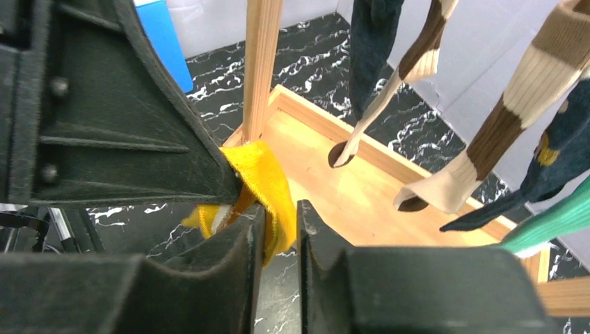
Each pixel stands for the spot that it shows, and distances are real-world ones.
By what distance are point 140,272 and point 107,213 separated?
0.506 meters

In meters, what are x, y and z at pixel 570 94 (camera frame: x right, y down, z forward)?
(0.180, -0.049, 0.196)

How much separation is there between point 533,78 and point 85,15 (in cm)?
26.1

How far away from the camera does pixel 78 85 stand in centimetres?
9.9

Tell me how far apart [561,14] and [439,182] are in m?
0.175

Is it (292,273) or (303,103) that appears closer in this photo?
(292,273)

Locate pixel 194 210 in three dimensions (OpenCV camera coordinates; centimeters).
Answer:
(-16.4, 6.5, 48.8)

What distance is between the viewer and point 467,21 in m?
0.574

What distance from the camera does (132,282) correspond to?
0.035 metres

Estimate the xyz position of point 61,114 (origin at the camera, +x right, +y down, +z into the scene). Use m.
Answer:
(-0.078, -0.019, 0.100)

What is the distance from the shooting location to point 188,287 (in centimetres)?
4.6

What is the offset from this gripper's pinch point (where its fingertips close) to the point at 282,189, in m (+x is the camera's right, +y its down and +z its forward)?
(0.001, -0.007, 0.012)

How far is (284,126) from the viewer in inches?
23.22

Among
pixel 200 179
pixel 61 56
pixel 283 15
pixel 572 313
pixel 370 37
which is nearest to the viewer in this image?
pixel 61 56

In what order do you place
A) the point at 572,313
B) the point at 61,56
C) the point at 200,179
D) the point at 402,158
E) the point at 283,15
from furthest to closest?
1. the point at 283,15
2. the point at 402,158
3. the point at 572,313
4. the point at 200,179
5. the point at 61,56

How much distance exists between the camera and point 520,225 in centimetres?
29.0

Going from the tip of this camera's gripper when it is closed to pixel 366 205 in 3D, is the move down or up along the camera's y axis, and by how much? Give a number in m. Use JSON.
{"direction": "down", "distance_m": 0.046}

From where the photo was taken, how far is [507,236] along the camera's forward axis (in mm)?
309

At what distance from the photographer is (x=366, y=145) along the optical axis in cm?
55.7

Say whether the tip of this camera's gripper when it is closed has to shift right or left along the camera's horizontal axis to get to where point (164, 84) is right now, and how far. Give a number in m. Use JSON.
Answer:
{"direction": "left", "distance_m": 0.039}

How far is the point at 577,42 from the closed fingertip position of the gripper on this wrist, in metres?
0.204

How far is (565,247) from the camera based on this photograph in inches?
23.38

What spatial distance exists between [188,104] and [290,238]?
3.32 inches

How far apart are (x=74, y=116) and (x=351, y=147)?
0.298 meters

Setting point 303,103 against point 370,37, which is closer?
point 370,37

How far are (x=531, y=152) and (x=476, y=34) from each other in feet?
0.820
